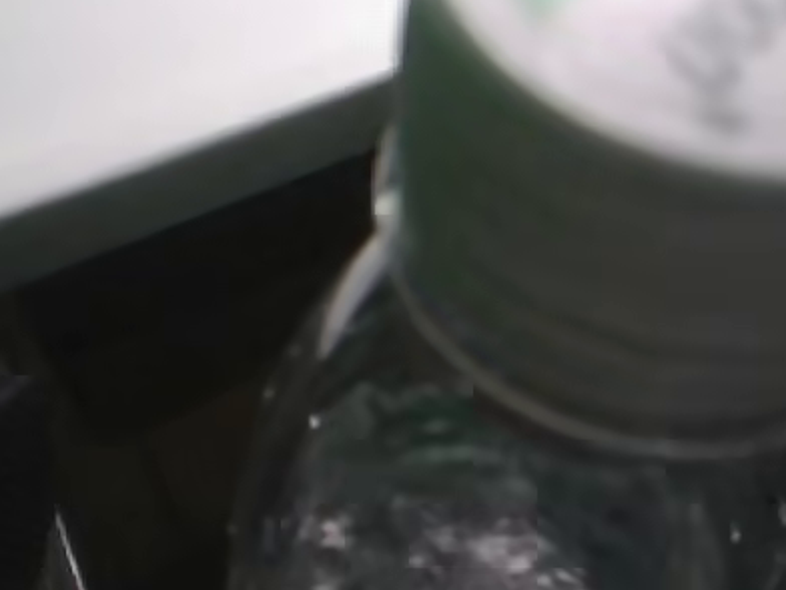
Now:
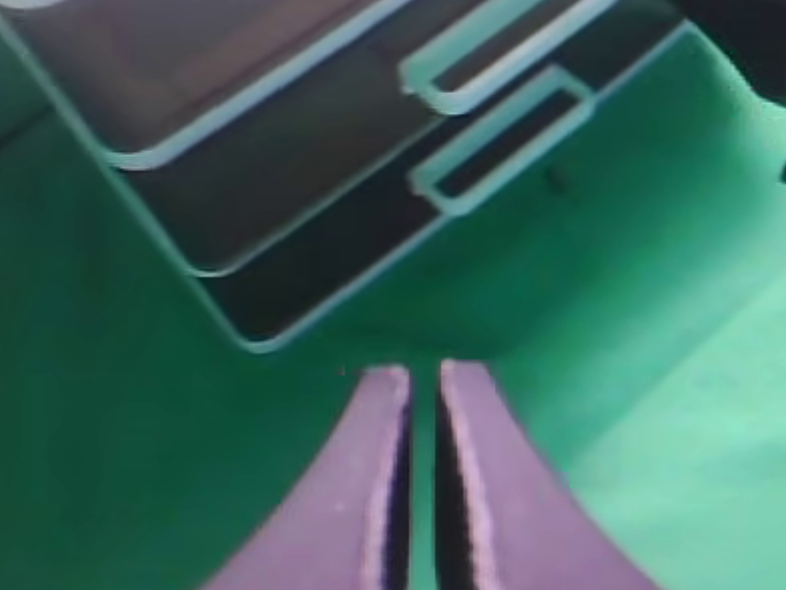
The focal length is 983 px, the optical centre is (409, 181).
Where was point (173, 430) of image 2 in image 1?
out of view
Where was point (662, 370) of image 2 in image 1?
out of view
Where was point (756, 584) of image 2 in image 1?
out of view
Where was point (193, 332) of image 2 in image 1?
out of view
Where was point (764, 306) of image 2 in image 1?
out of view
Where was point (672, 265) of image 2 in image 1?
out of view
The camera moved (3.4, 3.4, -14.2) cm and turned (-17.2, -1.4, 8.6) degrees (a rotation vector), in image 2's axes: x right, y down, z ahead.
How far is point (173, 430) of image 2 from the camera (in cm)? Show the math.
Match in image 1: out of view, so can't triangulate
Estimated depth ≈ 52.2 cm
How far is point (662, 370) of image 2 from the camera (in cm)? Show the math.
Match in image 1: out of view, so can't triangulate
Estimated depth ≈ 50.2 cm
